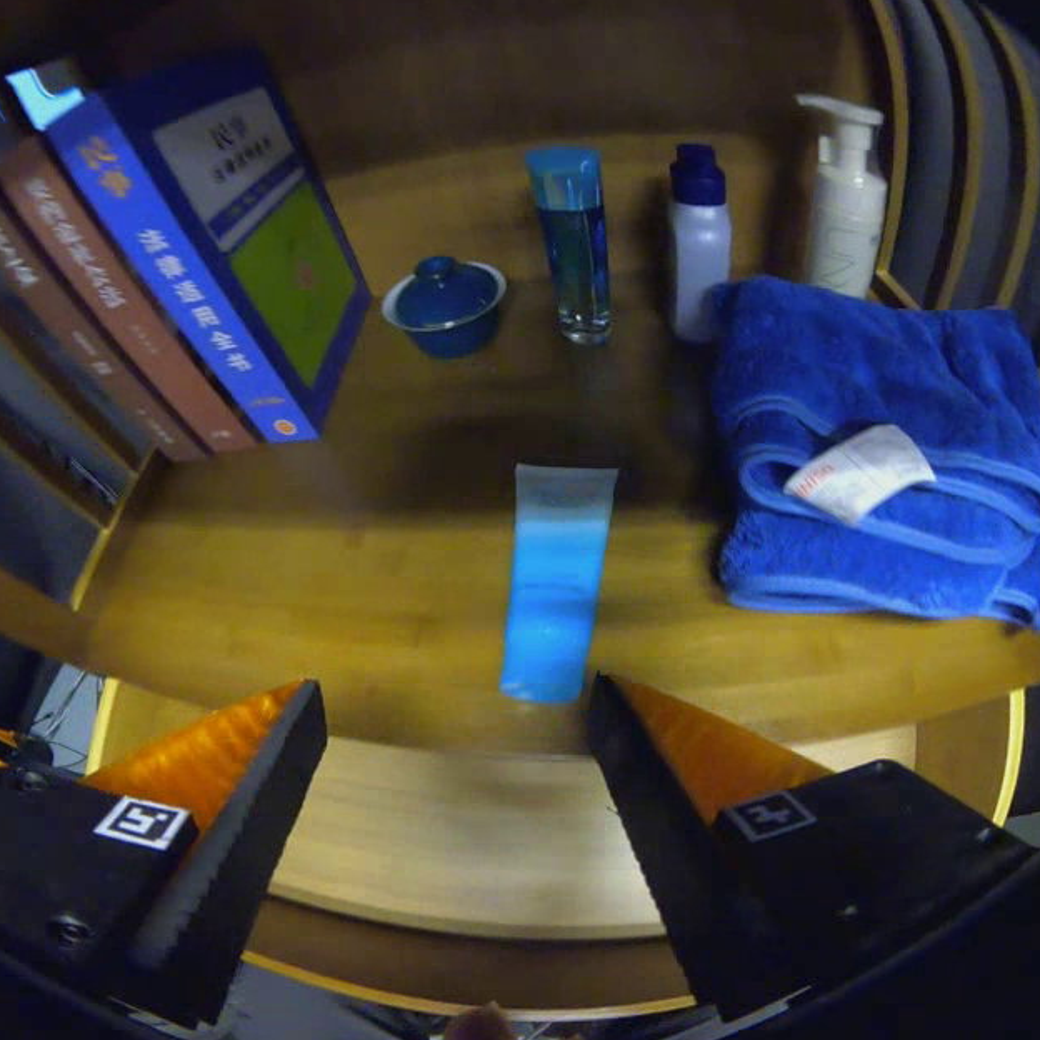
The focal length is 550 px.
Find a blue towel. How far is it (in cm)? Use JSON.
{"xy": [840, 362], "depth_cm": 18.3}
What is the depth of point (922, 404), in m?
0.162
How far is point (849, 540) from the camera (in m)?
0.160
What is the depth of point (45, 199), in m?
0.171
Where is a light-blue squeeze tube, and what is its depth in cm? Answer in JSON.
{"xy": [567, 495], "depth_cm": 27.1}
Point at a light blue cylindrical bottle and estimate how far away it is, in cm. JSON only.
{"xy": [559, 167], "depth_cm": 22.5}
